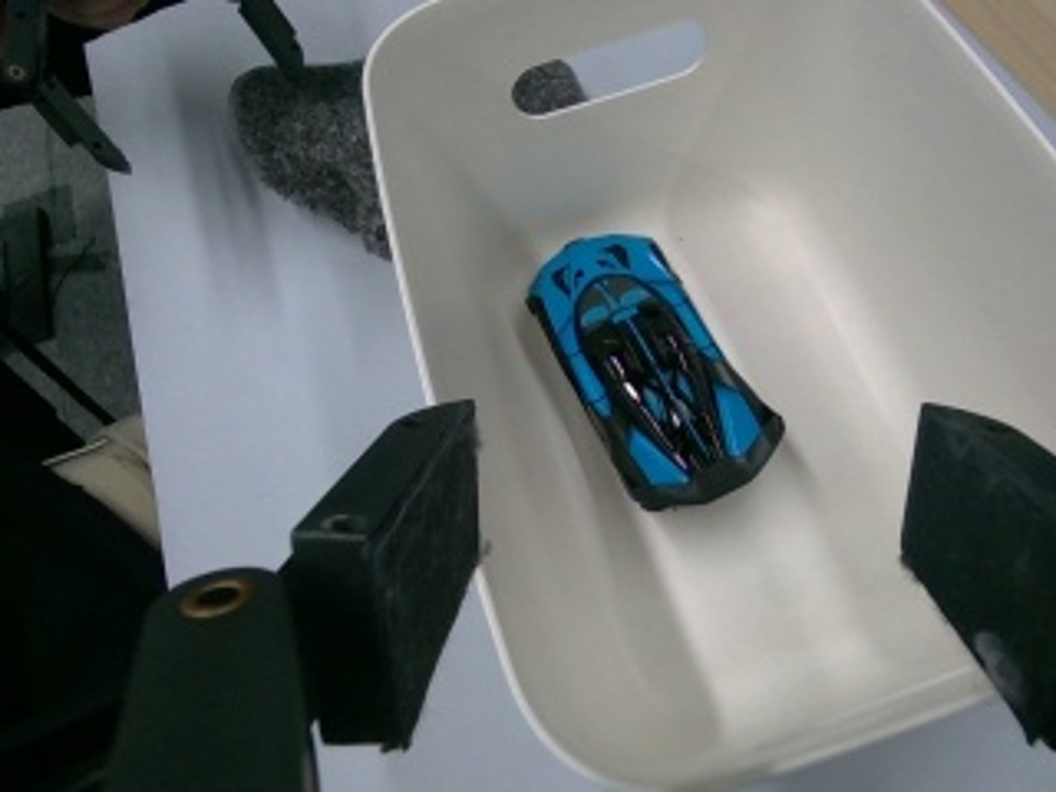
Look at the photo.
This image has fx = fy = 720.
> In terms of the image's left and right, which way does the blue toy car go to reach the grey cloth at (311, 140)?
(A) left (B) right
A
> For the grey cloth at (311, 140) to reach the blue toy car, which vertical direction in the image does it need to move?
(A) up (B) down
B
> Does the blue toy car measure narrower than 10 cm?
(A) No (B) Yes
B
